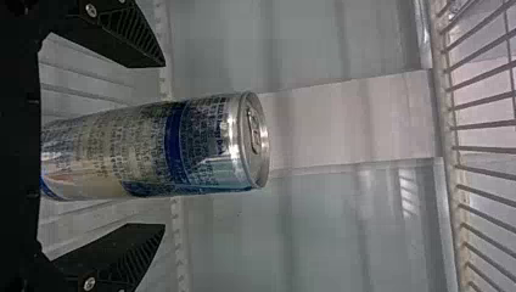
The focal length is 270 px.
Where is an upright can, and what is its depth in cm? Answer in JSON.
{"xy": [213, 146], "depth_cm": 11.9}
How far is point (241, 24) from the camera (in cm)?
30.7
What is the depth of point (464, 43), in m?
0.205
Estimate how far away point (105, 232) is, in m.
0.208
